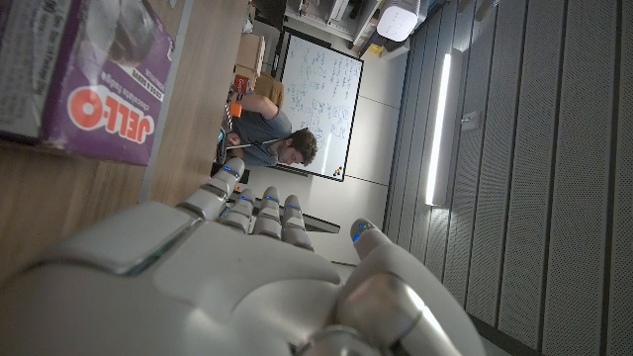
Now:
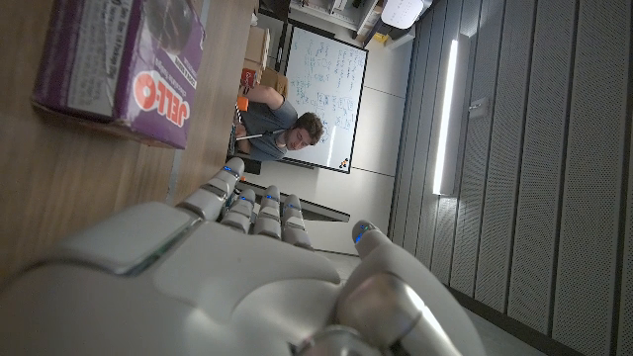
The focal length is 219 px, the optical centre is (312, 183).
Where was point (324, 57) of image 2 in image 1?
[321, 66]
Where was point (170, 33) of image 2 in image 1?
[124, 43]
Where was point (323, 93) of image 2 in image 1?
[319, 101]
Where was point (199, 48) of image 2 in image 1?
[166, 59]
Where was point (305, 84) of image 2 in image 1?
[300, 92]
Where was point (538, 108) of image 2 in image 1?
[528, 123]
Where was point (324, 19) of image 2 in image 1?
[321, 29]
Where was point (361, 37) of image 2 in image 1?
[357, 47]
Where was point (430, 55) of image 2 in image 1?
[424, 68]
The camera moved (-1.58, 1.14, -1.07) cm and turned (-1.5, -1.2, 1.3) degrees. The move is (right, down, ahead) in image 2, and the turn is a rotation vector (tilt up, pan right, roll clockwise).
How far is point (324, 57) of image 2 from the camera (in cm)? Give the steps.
Same point in image 1: (321, 66)
Lens distortion: small, but non-square pixels can throw off triangulation
Estimated depth ≈ 210.2 cm
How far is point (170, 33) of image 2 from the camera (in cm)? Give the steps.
Same point in image 1: (124, 43)
Lens distortion: small, but non-square pixels can throw off triangulation
Estimated depth ≈ 12.4 cm
